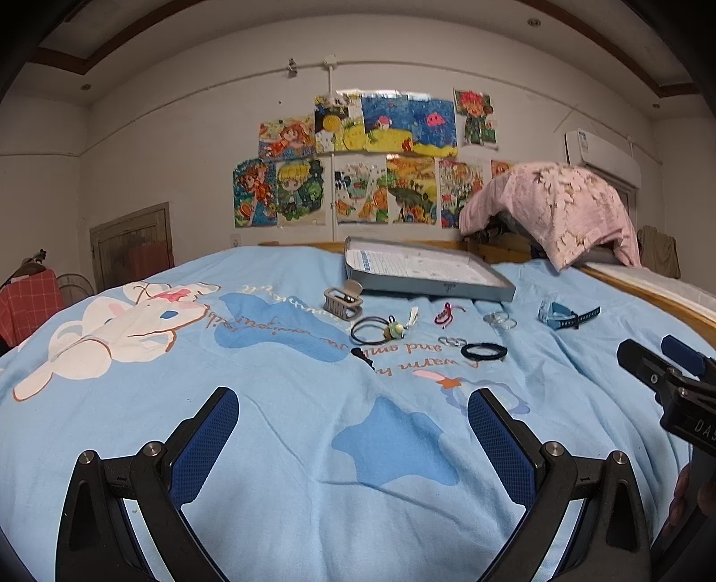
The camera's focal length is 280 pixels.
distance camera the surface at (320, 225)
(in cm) around 135.0 cm
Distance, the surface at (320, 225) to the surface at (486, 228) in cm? around 80.1 cm
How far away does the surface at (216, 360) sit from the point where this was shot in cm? around 24.2 cm
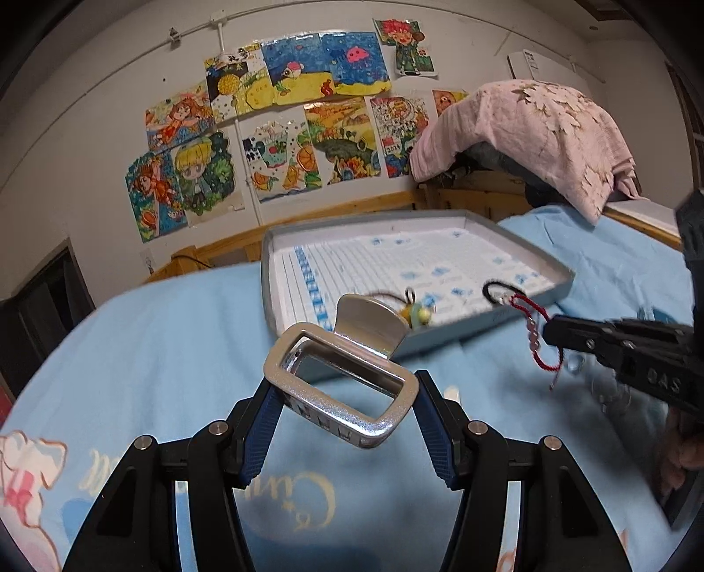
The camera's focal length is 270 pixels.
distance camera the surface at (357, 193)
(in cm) around 104.5 cm
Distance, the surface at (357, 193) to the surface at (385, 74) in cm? around 58.2 cm
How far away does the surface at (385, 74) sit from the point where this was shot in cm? around 83.4 cm
